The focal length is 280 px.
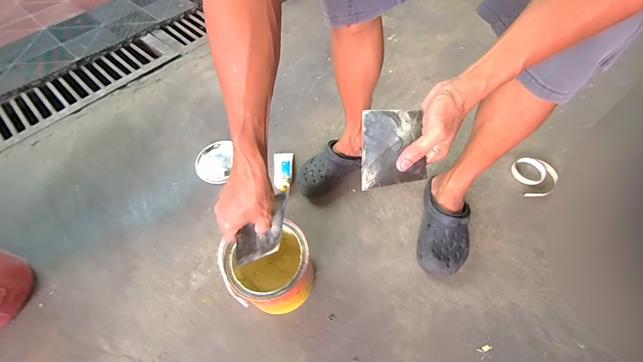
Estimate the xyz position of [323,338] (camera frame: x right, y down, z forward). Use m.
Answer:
(0.004, 0.329, 0.591)

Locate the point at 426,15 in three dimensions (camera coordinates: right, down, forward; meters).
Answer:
(0.445, -0.701, 1.199)

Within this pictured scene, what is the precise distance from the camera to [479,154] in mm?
569

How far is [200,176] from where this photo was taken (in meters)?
0.822

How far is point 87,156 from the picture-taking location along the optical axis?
0.882 m

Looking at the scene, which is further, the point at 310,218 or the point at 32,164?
the point at 32,164

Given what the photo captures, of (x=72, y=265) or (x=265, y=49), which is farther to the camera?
(x=72, y=265)

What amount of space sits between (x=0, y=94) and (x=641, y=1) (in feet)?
5.707

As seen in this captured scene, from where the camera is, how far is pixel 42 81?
3.673 feet

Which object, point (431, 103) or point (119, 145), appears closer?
point (431, 103)

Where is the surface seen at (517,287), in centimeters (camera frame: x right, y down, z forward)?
(43.9, 23.9, 63.3)

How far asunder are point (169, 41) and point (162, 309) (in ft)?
3.909

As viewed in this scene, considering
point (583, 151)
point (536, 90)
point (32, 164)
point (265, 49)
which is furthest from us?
point (32, 164)

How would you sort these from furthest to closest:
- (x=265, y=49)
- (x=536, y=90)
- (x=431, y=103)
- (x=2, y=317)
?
(x=2, y=317), (x=536, y=90), (x=431, y=103), (x=265, y=49)

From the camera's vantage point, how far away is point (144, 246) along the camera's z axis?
28.31 inches

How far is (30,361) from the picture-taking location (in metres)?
0.586

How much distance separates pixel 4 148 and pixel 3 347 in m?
0.679

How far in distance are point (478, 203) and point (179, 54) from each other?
1.287 meters

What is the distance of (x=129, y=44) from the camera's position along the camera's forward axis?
126.7 cm

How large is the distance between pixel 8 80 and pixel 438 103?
62.61 inches

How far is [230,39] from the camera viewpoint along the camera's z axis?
1.003 ft

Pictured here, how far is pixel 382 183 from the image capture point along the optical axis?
38.2cm

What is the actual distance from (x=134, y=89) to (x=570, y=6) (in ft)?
4.181
